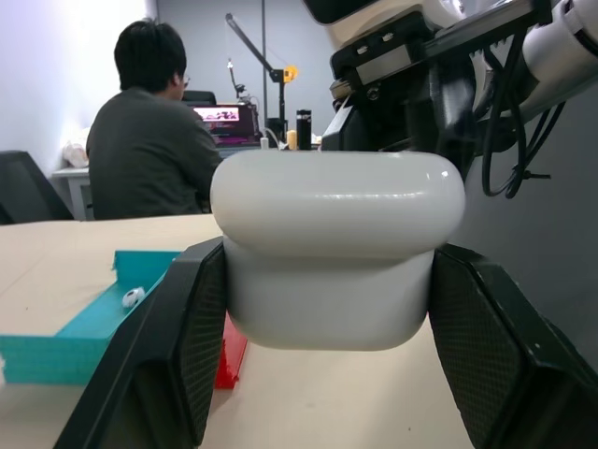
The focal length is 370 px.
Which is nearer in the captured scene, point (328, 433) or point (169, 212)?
point (328, 433)

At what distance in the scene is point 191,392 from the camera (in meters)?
0.065

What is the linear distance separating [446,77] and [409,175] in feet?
0.294

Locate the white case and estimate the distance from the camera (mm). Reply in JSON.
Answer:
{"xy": [336, 247], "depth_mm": 77}

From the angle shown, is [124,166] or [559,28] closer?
[559,28]

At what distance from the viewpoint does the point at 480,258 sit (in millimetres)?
77

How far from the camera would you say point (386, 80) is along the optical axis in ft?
0.507

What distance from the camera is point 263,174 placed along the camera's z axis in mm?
77

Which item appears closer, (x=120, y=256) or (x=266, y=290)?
(x=266, y=290)

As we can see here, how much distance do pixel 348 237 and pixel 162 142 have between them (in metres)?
0.931

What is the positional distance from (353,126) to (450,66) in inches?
1.77

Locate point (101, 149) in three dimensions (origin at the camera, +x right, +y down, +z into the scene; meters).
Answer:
(-0.495, -0.193, 0.919)

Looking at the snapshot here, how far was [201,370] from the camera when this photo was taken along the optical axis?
2.73 inches

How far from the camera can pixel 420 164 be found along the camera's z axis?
79 millimetres

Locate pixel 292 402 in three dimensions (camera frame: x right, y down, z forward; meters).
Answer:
(-0.004, 0.131, 0.271)

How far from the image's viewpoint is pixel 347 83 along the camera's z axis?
0.160m

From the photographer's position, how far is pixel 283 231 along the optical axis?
2.96 inches

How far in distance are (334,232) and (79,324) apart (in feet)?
1.253
